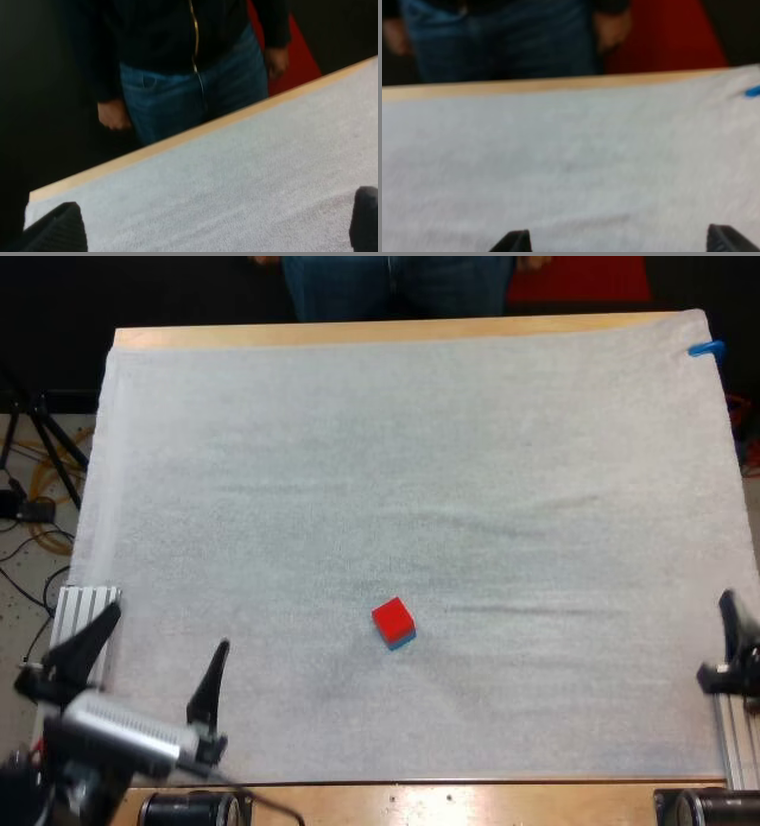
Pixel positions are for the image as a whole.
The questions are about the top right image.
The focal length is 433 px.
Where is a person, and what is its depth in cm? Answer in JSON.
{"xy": [499, 30], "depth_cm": 81.1}
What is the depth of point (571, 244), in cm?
51.8
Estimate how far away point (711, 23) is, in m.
1.090
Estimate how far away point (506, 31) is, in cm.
81.2
